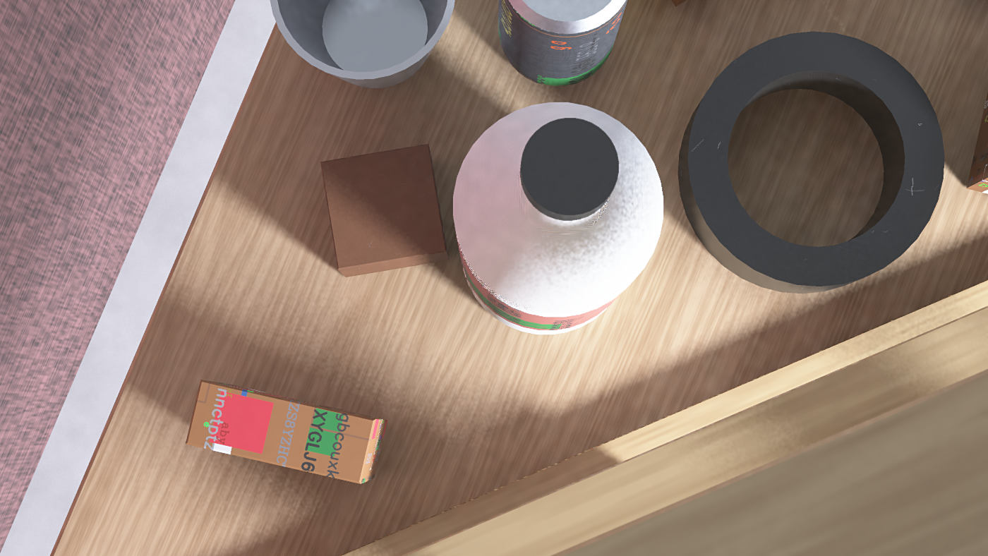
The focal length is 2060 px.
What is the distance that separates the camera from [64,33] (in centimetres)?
137.1

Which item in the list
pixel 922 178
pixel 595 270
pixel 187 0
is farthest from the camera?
pixel 187 0

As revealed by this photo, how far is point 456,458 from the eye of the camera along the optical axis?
36.25 inches

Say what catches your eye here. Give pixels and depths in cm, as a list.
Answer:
- bottle (555, 216): 63.4 cm

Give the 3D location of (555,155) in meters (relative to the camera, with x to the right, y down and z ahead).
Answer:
(0.019, -0.037, 0.627)

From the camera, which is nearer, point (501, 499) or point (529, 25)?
point (529, 25)

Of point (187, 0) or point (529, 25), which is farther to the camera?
point (187, 0)

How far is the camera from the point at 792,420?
25.23 inches

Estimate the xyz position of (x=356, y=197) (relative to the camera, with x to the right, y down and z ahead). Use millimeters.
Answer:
(-59, -35, 882)

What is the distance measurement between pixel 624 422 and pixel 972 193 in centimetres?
18.8

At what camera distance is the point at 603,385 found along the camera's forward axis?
923mm

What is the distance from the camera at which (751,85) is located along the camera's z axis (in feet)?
2.90

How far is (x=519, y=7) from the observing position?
0.80 meters

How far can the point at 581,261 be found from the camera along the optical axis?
2.320 ft

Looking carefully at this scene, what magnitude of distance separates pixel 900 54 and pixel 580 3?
0.661 ft

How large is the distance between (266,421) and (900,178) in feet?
0.95

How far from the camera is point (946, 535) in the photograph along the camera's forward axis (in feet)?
1.22

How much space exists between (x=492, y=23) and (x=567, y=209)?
32.4 centimetres
